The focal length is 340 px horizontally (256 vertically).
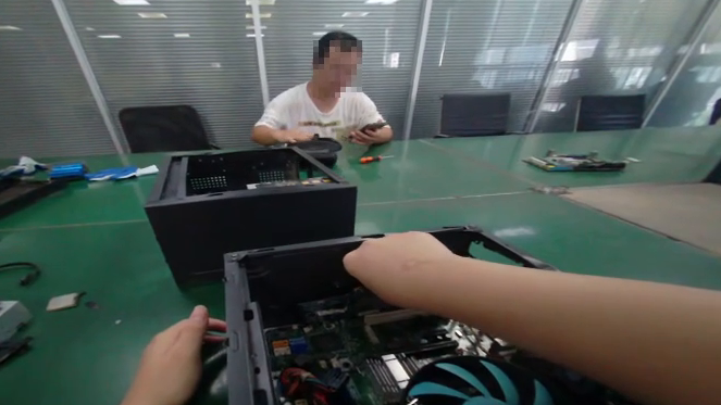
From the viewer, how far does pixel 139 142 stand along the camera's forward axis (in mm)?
2287

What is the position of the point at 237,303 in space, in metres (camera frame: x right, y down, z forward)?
(-0.089, 0.096, 0.224)

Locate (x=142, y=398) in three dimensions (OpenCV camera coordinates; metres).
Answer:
(-0.169, 0.201, 0.215)

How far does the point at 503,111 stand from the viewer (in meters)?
2.64

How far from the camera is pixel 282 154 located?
79.1cm

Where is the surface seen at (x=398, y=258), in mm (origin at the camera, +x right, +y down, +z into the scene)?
(29, 59, 269)

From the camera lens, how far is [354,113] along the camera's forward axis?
170.4cm

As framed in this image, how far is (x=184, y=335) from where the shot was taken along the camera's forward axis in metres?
0.27

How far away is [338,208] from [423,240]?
21.7cm

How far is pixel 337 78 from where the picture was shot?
1.61 meters

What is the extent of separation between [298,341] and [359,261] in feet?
0.53

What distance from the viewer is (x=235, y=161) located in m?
0.75

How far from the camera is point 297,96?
1.62m

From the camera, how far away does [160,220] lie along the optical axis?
0.41 meters

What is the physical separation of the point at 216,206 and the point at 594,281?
0.38 m
